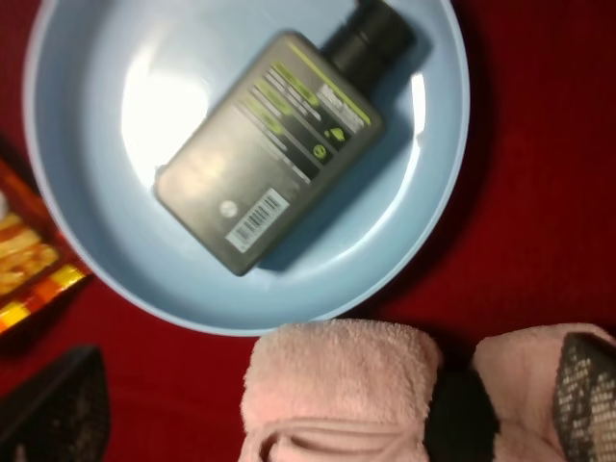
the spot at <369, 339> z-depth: 25.0 centimeters
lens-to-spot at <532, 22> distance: 27.7 centimeters
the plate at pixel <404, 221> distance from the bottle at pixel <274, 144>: 7.5 centimeters
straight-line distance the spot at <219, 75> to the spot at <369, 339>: 14.9 centimeters
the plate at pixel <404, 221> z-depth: 28.4 centimeters
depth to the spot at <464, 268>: 29.3 centimeters
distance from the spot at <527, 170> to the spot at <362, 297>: 10.2 centimeters
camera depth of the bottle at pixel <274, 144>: 25.7 centimeters
